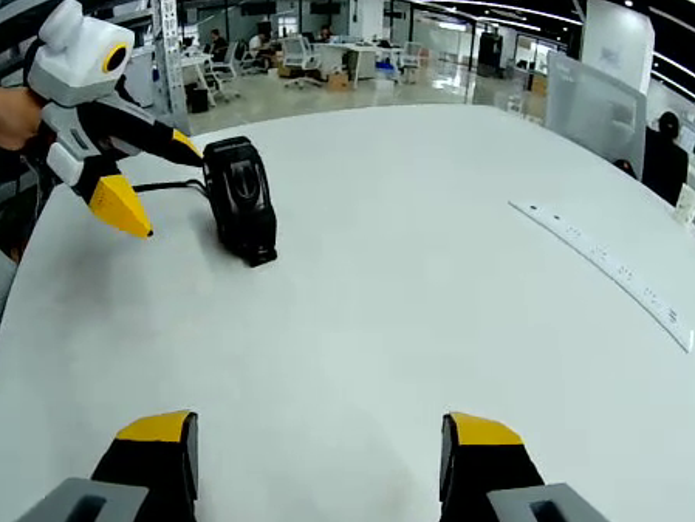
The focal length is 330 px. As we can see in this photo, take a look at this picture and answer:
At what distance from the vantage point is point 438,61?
466.0cm

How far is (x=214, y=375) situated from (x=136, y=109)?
0.787ft

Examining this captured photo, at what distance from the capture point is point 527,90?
14.942ft

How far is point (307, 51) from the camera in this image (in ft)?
14.273

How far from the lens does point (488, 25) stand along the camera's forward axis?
182.37 inches

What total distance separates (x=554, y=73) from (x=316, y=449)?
1.159 meters

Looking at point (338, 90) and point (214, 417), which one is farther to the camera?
point (338, 90)

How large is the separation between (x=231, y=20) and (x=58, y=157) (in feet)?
20.819

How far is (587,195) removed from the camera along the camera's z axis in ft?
1.397

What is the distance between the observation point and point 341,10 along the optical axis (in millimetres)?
4845

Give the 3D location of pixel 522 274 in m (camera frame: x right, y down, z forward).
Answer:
(0.158, 0.013, 0.266)

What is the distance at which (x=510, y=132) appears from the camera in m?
0.647

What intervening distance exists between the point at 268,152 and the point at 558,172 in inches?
19.36

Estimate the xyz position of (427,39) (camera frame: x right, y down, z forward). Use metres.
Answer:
(1.520, -3.909, 4.750)

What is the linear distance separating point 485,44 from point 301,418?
6.613m

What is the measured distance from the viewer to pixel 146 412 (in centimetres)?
14.8

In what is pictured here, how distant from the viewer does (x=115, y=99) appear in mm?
207

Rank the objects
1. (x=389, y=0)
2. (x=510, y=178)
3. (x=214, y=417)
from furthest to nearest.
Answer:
(x=389, y=0), (x=510, y=178), (x=214, y=417)

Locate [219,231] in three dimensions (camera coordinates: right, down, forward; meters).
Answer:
(-0.116, -0.026, 0.279)

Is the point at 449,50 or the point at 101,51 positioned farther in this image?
the point at 449,50

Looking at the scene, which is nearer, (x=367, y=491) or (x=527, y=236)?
(x=367, y=491)

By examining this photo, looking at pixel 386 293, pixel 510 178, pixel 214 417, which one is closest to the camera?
pixel 214 417

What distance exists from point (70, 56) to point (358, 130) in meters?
0.458
